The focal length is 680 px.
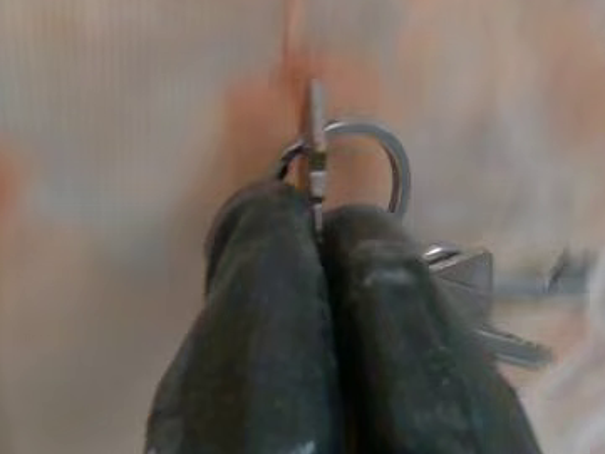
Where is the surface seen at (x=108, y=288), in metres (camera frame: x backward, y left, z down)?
(-0.109, 0.032, 0.010)

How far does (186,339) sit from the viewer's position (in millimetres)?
65

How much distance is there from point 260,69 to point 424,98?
3.5 centimetres

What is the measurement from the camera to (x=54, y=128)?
9.6cm

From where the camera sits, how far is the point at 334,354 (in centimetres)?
6.4

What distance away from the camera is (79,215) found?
0.343ft

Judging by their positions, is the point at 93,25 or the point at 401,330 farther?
the point at 93,25

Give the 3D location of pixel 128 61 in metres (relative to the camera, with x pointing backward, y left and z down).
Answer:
(-0.099, 0.026, -0.025)

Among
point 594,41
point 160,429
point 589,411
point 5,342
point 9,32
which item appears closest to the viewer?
point 160,429

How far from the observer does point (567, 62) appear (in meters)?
0.129

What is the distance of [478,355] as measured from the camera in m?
0.064

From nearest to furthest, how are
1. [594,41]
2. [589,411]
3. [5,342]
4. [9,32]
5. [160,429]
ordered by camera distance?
[160,429]
[9,32]
[5,342]
[594,41]
[589,411]

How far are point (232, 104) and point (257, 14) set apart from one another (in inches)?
0.58

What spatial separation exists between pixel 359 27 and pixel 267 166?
0.029 meters

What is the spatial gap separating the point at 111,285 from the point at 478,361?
0.218 feet

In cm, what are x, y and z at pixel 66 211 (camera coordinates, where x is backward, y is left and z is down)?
(-10.4, 3.7, -0.2)

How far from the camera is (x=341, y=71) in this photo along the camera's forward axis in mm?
115

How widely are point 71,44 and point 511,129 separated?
8.8cm

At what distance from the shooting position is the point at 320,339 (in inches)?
2.47

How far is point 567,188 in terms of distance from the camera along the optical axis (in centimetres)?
14.9

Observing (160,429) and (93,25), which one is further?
(93,25)

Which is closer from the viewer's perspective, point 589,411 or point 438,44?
point 438,44

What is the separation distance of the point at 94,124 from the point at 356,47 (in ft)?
0.151
